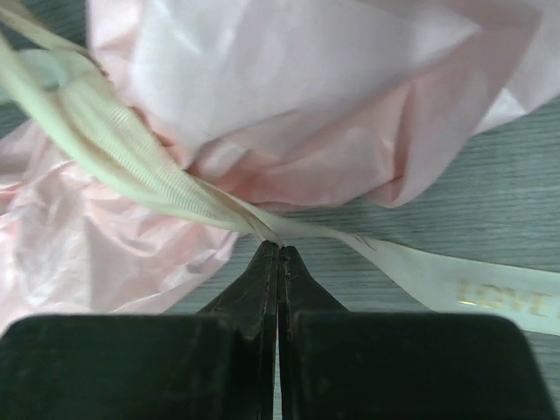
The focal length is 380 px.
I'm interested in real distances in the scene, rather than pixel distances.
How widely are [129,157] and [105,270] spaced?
58 mm

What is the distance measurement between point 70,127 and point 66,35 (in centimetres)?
9.2

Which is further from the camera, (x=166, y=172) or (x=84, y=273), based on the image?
(x=84, y=273)

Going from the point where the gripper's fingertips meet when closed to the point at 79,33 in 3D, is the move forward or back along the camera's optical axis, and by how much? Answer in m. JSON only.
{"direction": "forward", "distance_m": 0.035}

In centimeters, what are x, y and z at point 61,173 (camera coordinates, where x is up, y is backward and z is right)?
(1.5, -15.4, -8.8)

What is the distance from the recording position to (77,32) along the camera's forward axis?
7.27 inches

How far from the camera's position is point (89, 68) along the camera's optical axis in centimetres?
12.9

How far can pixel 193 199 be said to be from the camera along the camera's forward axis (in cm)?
12.5

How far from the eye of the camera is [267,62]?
9.0 centimetres

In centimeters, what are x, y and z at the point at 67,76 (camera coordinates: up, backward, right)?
(4.6, -12.9, -7.2)

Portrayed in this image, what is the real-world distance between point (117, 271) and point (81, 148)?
2.18 inches

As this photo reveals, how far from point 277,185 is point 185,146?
0.115 feet

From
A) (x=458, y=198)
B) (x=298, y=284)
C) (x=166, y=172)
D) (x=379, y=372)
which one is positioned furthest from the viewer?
(x=458, y=198)

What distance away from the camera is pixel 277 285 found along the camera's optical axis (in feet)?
0.332

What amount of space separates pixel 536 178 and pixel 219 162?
0.119 m

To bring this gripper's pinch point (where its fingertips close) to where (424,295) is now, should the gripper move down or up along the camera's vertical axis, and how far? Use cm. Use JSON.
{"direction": "down", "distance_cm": 2.0}

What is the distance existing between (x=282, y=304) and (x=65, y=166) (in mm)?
115

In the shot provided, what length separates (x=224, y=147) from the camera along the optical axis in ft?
0.379

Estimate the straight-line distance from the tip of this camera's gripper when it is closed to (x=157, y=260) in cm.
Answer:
5.1

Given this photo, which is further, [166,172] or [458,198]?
[458,198]

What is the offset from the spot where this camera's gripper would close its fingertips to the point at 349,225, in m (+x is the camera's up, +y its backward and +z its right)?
(0.011, -0.017, 0.031)

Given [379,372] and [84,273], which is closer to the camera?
[379,372]

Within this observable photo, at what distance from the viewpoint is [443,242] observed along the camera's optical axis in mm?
157

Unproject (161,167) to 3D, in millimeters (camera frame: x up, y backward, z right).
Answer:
(14, -122, -38)

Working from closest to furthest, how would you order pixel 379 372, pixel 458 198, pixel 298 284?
1. pixel 379 372
2. pixel 298 284
3. pixel 458 198

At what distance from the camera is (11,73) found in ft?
0.394

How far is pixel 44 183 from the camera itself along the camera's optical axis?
0.155 m
